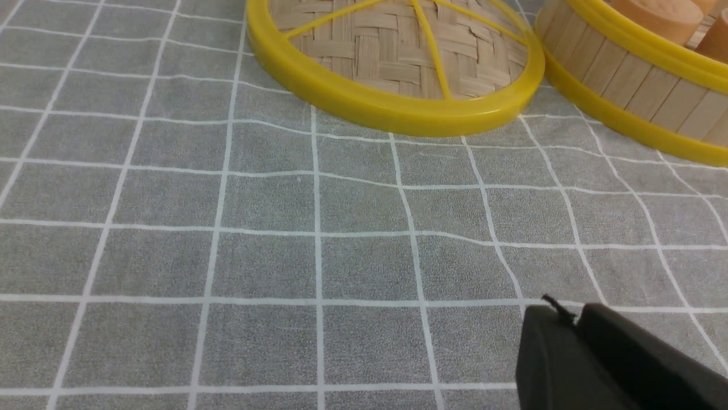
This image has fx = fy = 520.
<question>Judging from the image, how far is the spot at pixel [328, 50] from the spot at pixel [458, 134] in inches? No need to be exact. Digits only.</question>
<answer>4</answer>
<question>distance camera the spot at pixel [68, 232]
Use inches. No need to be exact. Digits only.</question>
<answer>9</answer>
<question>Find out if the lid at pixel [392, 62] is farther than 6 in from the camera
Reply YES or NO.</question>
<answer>YES.</answer>
